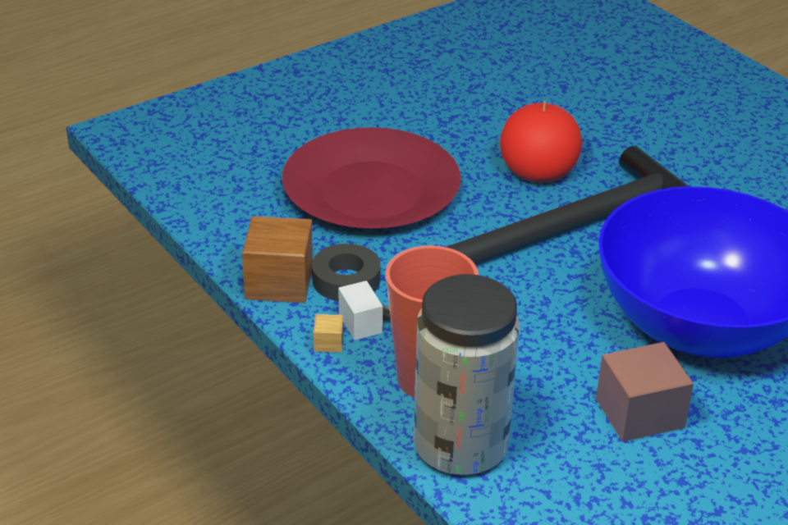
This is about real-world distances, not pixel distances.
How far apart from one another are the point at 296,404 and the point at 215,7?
124.8 cm

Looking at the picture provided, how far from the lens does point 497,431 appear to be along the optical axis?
42.18 inches

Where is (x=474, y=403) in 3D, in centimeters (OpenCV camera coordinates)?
(5.9, 10.5, 104.2)

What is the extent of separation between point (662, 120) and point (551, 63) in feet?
0.536

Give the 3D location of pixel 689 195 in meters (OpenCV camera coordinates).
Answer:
(0.270, -0.061, 1.281)

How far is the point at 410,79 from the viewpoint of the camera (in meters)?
1.574

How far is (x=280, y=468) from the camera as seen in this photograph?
1.940 meters

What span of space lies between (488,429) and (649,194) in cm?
32.1

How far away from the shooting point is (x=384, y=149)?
1.441 meters

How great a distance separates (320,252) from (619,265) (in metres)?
0.271

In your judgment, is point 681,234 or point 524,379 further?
point 681,234

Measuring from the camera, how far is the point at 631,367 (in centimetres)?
112.2

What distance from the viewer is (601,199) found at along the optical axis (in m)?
1.351

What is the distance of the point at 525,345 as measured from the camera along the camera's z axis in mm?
1218

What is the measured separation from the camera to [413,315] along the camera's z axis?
1098 millimetres

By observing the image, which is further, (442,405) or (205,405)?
(205,405)

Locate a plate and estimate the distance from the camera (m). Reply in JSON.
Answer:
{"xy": [371, 177], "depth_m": 1.412}

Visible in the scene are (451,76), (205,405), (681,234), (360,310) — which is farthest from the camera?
(205,405)

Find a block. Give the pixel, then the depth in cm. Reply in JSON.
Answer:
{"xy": [328, 333], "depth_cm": 119.3}
